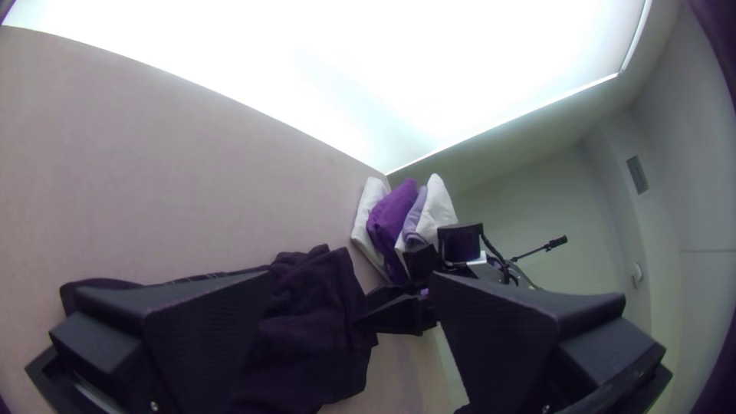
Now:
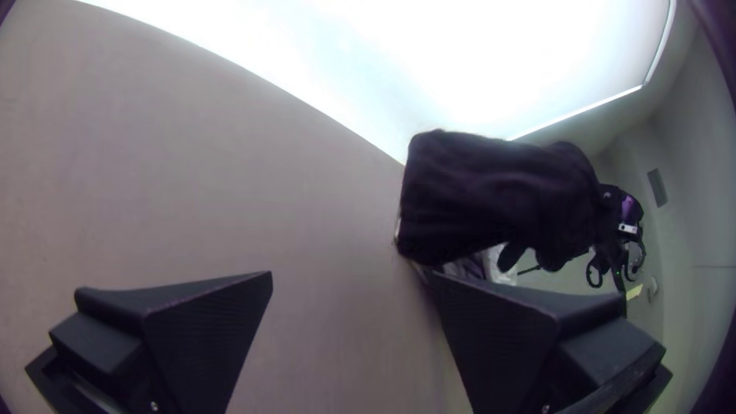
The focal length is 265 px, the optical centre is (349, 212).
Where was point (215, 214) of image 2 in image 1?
[155, 227]
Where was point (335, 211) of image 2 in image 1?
[281, 216]
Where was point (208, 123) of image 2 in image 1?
[150, 140]
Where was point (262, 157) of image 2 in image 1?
[203, 168]
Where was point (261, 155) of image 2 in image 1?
[201, 166]
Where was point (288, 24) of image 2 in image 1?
[237, 30]
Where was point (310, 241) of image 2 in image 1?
[252, 247]
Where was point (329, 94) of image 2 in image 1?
[285, 97]
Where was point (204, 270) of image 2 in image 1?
[145, 280]
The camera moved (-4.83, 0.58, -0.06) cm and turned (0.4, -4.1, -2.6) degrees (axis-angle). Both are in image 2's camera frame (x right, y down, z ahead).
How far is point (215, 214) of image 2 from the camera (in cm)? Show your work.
Same point in image 1: (155, 227)
Lens distortion: too large to triangulate
Estimated depth ~ 20.7 cm
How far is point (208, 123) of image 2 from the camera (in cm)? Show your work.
Same point in image 1: (150, 140)
Lens distortion: too large to triangulate
Estimated depth ~ 22.6 cm
